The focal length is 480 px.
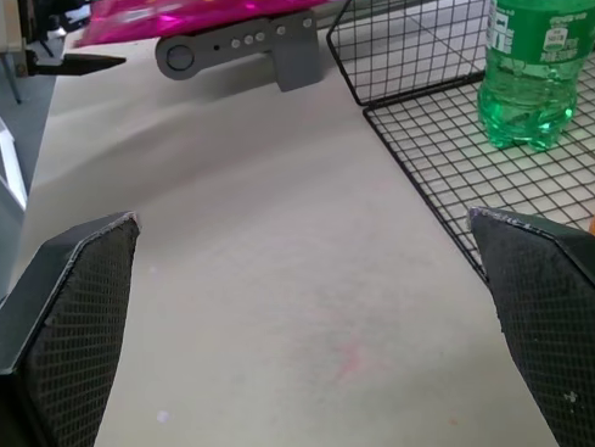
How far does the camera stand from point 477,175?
1.056ft

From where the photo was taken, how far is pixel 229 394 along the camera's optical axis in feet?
0.783

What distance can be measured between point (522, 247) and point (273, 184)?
265mm

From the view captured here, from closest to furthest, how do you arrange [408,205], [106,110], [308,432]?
[308,432] < [408,205] < [106,110]

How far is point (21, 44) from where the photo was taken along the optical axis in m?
0.315

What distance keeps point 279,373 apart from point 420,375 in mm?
68

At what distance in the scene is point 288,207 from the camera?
32.4 centimetres

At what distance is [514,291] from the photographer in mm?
90

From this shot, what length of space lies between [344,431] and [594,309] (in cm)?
17.2

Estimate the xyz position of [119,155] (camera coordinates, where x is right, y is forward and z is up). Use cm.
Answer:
(-15.2, 39.8, 5.8)

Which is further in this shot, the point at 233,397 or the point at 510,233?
the point at 233,397

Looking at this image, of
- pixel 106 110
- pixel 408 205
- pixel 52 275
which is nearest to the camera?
pixel 52 275

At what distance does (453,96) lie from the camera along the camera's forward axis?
391 mm

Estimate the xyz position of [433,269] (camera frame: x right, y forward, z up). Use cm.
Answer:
(7.6, 27.5, -2.5)

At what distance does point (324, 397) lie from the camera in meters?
0.232

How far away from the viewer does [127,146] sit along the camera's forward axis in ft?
1.330

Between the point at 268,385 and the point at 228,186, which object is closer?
the point at 268,385

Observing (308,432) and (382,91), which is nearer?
(308,432)

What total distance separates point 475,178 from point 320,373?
16.8 centimetres

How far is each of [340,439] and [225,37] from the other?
316 millimetres

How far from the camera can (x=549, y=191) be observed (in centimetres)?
30.3

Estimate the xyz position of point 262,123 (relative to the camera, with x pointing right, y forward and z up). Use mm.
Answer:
(-30, 401, 85)

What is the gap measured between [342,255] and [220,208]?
95 mm
